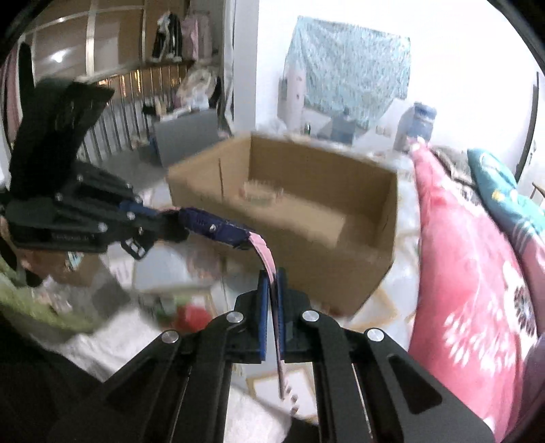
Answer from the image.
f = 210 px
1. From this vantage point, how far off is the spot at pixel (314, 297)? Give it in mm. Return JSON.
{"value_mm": 254}
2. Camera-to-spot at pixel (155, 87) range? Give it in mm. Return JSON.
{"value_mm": 1977}
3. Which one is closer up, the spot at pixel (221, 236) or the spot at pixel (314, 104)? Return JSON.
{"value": "spot at pixel (221, 236)"}
